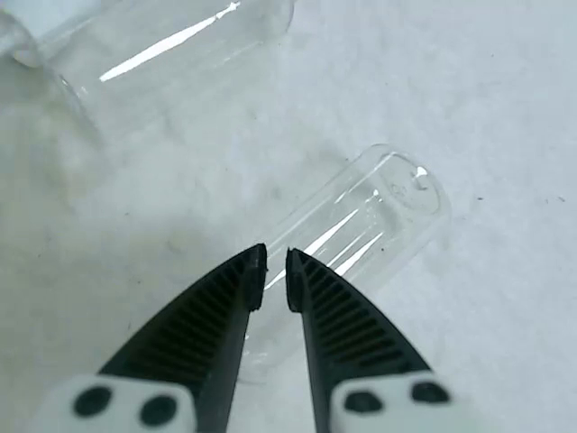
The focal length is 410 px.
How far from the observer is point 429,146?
0.622 ft

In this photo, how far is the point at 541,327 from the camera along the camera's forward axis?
0.584ft

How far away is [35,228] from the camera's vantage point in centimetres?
16.4

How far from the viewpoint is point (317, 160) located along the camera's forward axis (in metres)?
0.18

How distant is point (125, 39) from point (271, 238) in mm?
110

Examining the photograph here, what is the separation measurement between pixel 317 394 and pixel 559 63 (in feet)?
0.69

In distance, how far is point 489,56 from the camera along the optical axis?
0.20 metres

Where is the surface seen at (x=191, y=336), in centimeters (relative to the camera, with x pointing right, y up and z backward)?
(-2.1, -3.0, -9.6)

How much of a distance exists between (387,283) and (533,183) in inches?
3.38

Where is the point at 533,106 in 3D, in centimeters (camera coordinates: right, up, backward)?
(12.1, 5.0, -20.0)

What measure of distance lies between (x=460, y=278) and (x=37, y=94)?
197 mm

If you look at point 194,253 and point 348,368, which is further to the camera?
point 194,253

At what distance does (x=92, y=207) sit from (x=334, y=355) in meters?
0.12

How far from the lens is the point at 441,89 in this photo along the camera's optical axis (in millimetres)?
195

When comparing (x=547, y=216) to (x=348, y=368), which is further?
(x=547, y=216)

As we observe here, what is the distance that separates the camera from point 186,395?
0.08 meters

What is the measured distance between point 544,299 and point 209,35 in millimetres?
190

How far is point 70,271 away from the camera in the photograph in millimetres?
162

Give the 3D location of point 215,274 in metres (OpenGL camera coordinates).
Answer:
(-0.020, -0.019, -0.118)

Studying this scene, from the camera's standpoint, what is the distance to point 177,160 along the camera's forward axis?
0.17m
